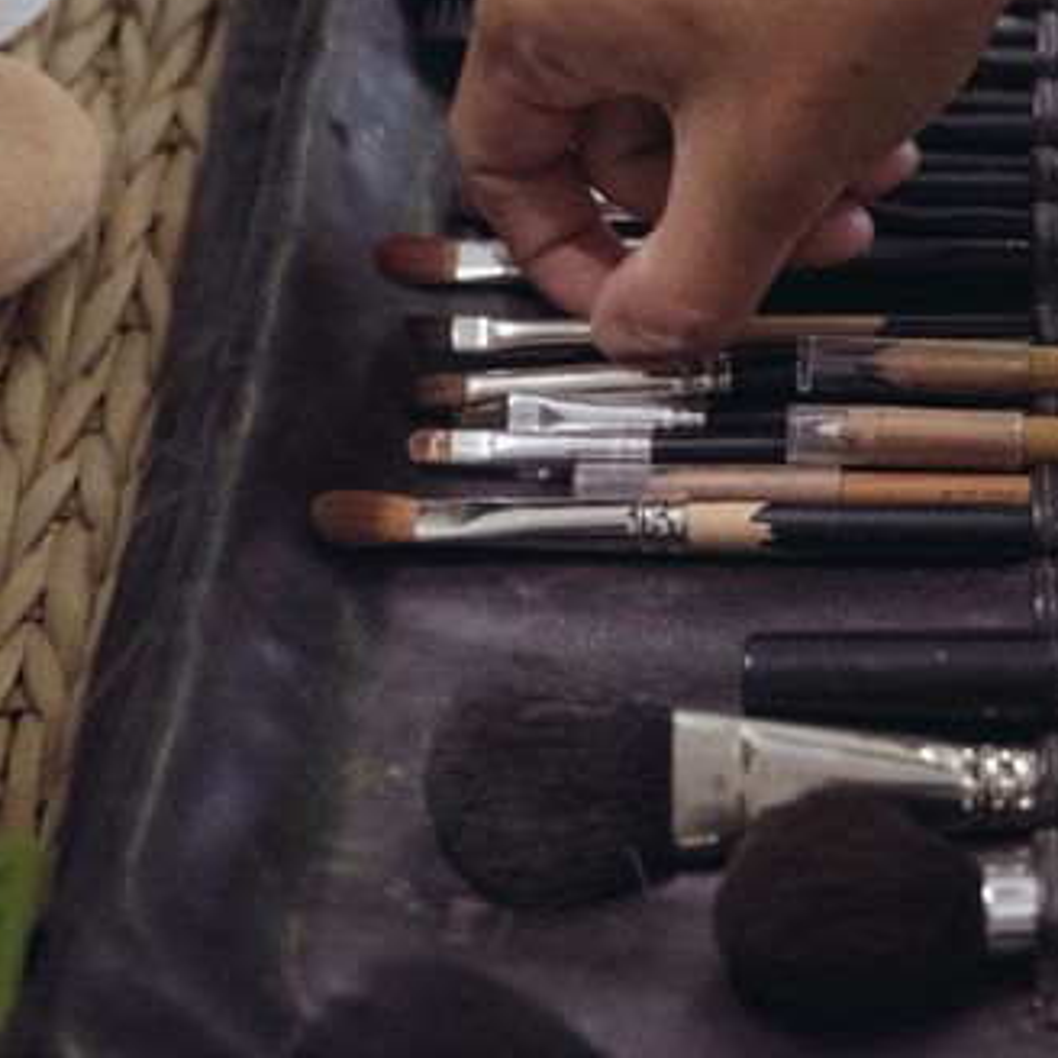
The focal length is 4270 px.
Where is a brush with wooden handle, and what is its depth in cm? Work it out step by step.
Position in the image: (685, 530)
Edges: (311, 517), (1033, 530)
Size in pixels = √((1033 − 311)² + (530 − 517)²) = 722 px
Physical size ≈ 10.7 cm
Distance = focal length × physical size ÷ size in pixels = 4270 × 10.7 ÷ 722 = 63.3 cm
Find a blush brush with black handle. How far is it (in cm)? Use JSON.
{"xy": [708, 778], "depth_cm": 59.1}
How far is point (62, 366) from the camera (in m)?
0.688
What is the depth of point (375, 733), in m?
0.620
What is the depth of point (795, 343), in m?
0.650
